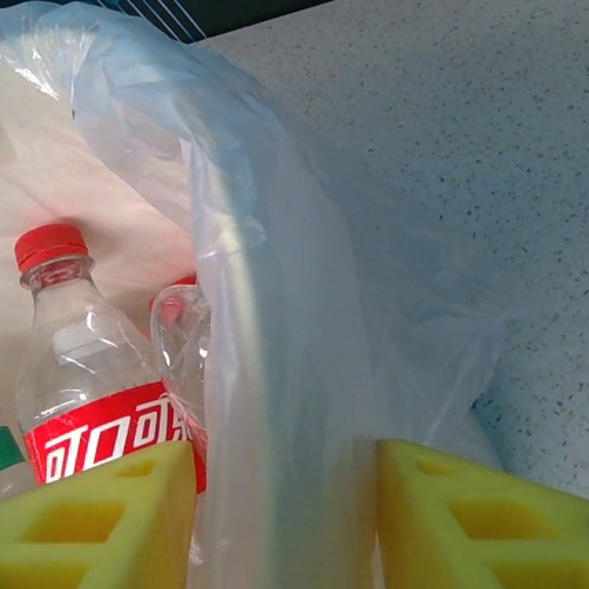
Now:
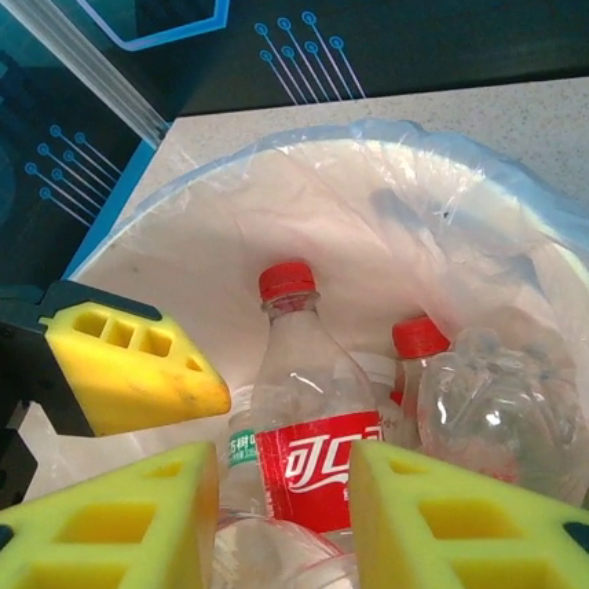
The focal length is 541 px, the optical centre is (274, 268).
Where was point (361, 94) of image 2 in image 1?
[201, 34]
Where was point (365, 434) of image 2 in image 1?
[136, 414]
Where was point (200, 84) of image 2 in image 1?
hidden
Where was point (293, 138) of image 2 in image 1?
out of view
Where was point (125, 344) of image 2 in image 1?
out of view
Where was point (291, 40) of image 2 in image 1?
out of view
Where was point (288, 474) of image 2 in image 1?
[49, 478]
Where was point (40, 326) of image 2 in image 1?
out of view
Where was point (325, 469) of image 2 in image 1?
[87, 465]
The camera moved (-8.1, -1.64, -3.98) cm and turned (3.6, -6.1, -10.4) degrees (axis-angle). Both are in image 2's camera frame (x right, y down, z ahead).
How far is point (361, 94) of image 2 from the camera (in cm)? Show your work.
In image 1: (201, 34)
Lens distortion: small
Without the rotation = (201, 34) rotated by (-3.6, 6.1, 10.4) degrees = (299, 70)
Shift in x = 299 - 361 = -62 px
Pixels from centre = 299 - 274 = 25 px
Depth = (focal length * move right - pixels from centre * move ahead) / shift = (541 * (-8.1) - 25 * (-3.98)) / (-62) = (-4382.1 - (-99.5)) / (-62) = -4282.6 / (-62) = 69.1 cm
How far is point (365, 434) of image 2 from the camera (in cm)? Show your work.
In image 1: (136, 414)
Lens distortion: small
Without the rotation = (136, 414) rotated by (-3.6, 6.1, 10.4) degrees = (167, 425)
Shift in x = 167 - 365 = -198 px
Pixels from centre = 167 - 274 = -107 px
Depth = (focal length * move right - pixels from centre * move ahead) / shift = (541 * (-8.1) - (-107) * (-3.98)) / (-198) = (-4382.1 - 425.86) / (-198) = -4807.96 / (-198) = 24.3 cm
